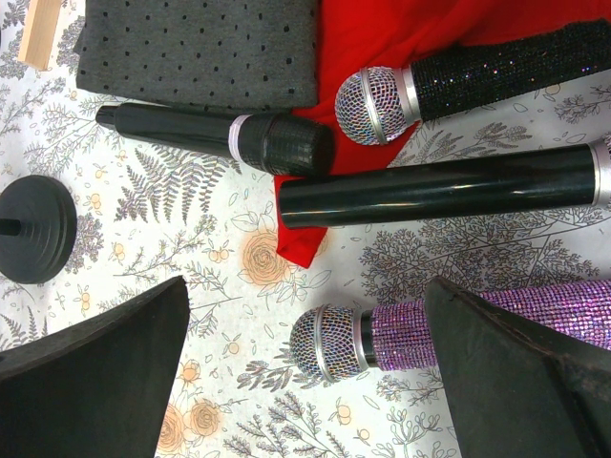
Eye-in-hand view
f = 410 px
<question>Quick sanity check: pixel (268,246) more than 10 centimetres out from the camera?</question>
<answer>yes</answer>
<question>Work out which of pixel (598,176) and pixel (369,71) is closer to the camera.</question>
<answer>pixel (598,176)</answer>
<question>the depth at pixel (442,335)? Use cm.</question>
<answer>12.9</answer>
